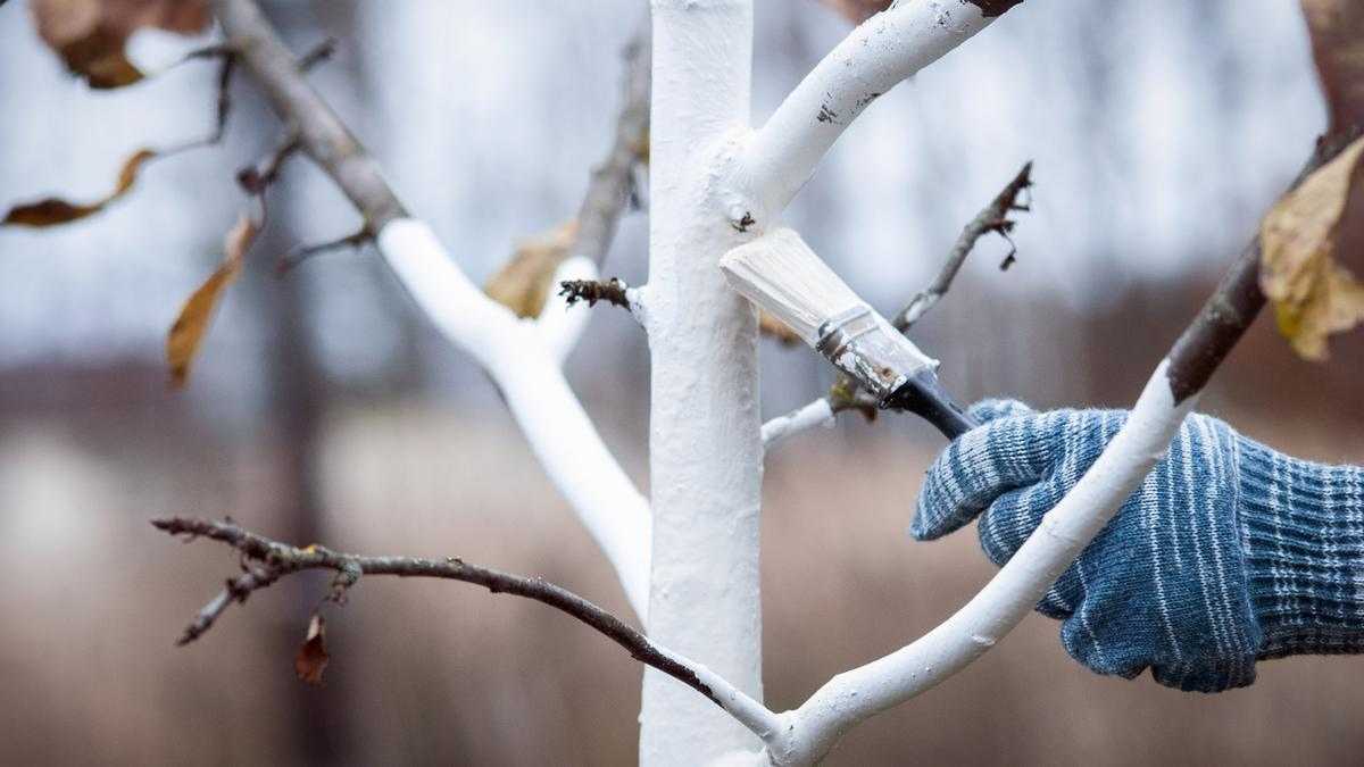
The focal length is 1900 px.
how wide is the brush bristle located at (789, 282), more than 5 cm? no
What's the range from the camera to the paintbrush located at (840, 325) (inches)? approximately 34.4 in
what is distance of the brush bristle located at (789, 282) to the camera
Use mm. approximately 886 mm
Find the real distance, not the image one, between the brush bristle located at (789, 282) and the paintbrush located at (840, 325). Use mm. approximately 33 mm
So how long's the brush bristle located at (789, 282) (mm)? approximately 59 mm
